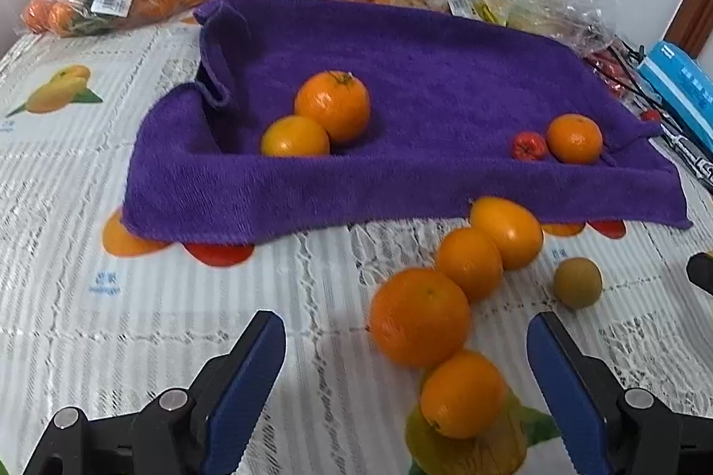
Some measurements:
Calling sorted(objects, key=lambda o: o.y) on pixel coordinates with y pointing down, which is first, the yellow fruit seen at (503, 220) or the larger orange seen at (419, 321)? Answer: The yellow fruit
Starting from the middle of the photo, should the arm slide left or right to avoid the yellow fruit seen at (503, 220)? Answer: Left
